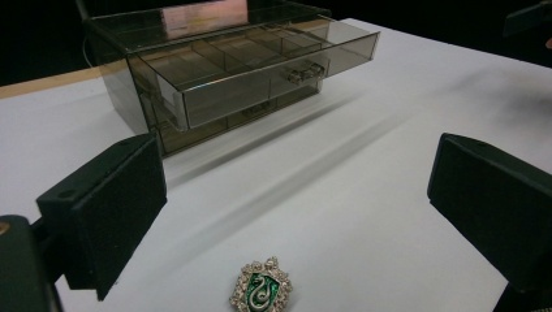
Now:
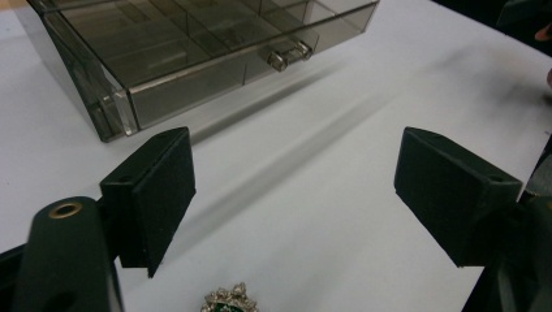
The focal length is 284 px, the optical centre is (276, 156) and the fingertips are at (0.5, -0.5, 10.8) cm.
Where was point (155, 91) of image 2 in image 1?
[202, 94]
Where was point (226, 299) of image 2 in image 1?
[260, 270]
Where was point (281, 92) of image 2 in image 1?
[305, 119]
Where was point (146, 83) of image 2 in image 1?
[195, 86]
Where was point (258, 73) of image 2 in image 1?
[280, 92]
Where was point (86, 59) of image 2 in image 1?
[152, 88]
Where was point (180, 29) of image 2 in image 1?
[219, 67]
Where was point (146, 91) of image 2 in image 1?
[195, 91]
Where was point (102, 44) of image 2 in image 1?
[163, 72]
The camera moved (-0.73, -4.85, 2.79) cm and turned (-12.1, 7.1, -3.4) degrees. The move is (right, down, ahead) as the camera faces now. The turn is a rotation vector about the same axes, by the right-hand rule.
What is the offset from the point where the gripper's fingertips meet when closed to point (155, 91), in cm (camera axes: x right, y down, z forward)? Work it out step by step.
In image 1: (202, 94)
Lens distortion: small
Without the rotation = (202, 94) rotated by (12.1, -7.1, 3.4) degrees = (162, 17)
Shift in y = 17 - 91 = -74 px
Pixels from centre = 17 - 156 = -139 px
Depth = (focal length * move down - pixels from centre * move ahead) / shift = (284 * (-4.85) - (-139) * 2.79) / (-74) = (-1377.4 - (-387.81)) / (-74) = -989.59 / (-74) = 13.4 cm
Right of the camera = (x - centre x) * depth / focal length = (155 - 276) * 13.4 / 284 = -5.7 cm
Down from the camera = (y - centre y) * depth / focal length = (91 - 156) * 13.4 / 284 = -3.1 cm
From the fingertips = (right, down, depth) - fingertips = (-5.7, -3.1, 13.4) - (0.5, -0.5, 10.8) = (-6.2, -2.6, 2.6) cm
Between the fingers? no
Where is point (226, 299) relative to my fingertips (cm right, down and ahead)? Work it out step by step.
In image 1: (260, 270)
Lens distortion: small
Without the rotation = (260, 270) rotated by (12.1, -7.1, 3.4) degrees = (221, 204)
Shift in y = 204 - 299 = -95 px
Pixels from centre = 204 - 156 = 48 px
Depth = (focal length * move down - pixels from centre * move ahead) / shift = (284 * (-4.85) - 48 * 2.79) / (-95) = (-1377.4 - 133.92) / (-95) = -1511.32 / (-95) = 15.9 cm
Right of the camera = (x - centre x) * depth / focal length = (226 - 276) * 15.9 / 284 = -2.8 cm
Down from the camera = (y - centre y) * depth / focal length = (299 - 156) * 15.9 / 284 = 8.0 cm
From the fingertips = (right, down, depth) - fingertips = (-2.8, 8.0, 15.9) - (0.5, -0.5, 10.8) = (-3.3, 8.5, 5.1) cm
Between the fingers? no
